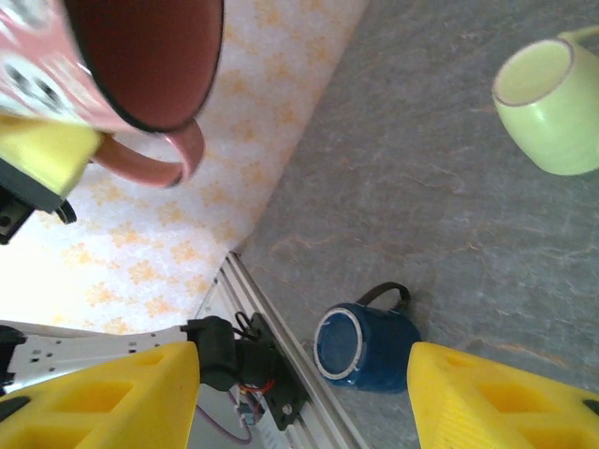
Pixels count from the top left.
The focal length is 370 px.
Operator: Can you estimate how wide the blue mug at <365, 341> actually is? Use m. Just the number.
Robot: 0.108
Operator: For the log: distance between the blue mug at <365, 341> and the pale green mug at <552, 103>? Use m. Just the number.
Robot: 0.248
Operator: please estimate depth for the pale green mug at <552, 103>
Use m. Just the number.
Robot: 0.263
